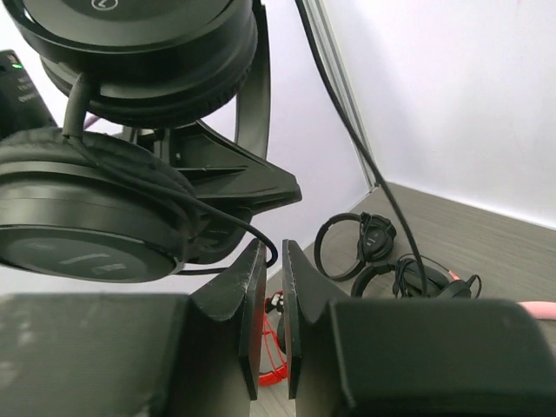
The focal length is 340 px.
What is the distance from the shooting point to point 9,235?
9.6 cm

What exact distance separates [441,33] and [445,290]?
41.4 centimetres

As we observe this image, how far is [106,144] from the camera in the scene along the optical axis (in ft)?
0.339

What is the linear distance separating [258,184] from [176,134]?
68 millimetres

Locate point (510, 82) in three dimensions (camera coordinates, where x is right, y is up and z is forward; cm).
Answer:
(35.3, 19.2, 51.3)

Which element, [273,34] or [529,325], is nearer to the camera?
[529,325]

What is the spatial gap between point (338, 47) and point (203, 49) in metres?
0.743

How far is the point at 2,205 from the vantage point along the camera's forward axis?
9.3 cm

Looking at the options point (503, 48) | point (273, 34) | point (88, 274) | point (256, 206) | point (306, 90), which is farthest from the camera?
point (306, 90)

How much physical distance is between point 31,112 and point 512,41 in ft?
1.917

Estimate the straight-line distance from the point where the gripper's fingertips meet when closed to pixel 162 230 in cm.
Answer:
5.4

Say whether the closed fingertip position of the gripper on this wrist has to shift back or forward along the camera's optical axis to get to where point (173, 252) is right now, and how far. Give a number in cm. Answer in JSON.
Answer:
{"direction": "back", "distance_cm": 3.6}

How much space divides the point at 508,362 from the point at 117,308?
0.038 metres

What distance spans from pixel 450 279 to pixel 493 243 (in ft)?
0.370

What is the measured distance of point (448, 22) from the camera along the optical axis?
0.535 meters

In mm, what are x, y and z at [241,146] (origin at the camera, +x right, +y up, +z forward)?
(-27, 43, 237)

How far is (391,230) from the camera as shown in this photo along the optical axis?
2.266 feet

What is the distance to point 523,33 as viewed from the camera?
46.4 cm

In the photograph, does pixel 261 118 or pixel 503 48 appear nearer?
pixel 261 118

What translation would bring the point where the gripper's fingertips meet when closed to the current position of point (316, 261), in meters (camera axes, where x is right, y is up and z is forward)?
(0.084, -0.098, 0.594)

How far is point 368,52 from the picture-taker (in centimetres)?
70.4

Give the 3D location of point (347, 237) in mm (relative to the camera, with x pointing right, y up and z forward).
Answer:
(161, -69, 798)

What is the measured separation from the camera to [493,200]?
0.673 meters

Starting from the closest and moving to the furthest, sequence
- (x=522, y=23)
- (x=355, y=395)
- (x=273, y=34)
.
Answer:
1. (x=355, y=395)
2. (x=522, y=23)
3. (x=273, y=34)

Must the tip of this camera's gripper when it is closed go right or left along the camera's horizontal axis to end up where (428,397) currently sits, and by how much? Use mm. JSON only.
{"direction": "right", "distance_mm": 16}

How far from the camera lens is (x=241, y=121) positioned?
236mm

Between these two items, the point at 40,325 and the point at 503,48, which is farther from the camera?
the point at 503,48
